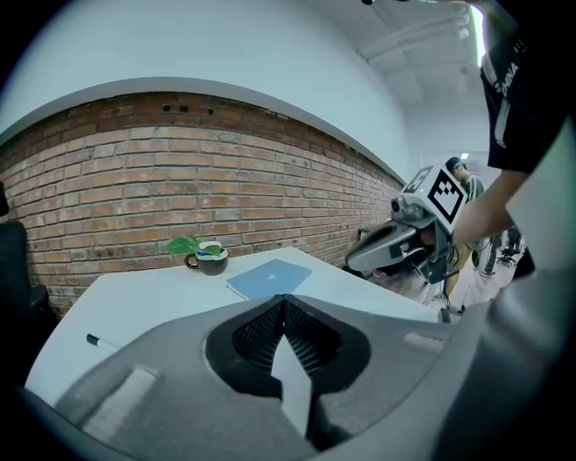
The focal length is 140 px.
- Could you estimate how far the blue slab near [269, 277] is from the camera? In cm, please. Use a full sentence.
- The z-distance from the camera to the blue slab near [269, 277] is 37.0 cm.
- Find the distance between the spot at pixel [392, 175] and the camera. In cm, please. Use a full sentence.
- The range from the camera to the spot at pixel [392, 175] is 151.5 cm.
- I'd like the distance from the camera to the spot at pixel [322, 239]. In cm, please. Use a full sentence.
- Along the camera's viewing axis, the spot at pixel [322, 239] is 95.3 cm out.
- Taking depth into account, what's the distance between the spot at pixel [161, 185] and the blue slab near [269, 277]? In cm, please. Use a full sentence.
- A string stretched from the spot at pixel [161, 185] to the blue slab near [269, 277] would measure 54.0 cm.
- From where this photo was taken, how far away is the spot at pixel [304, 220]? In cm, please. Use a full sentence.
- In this image, the depth of the spot at pixel [304, 220] is roughly 83.0 cm.
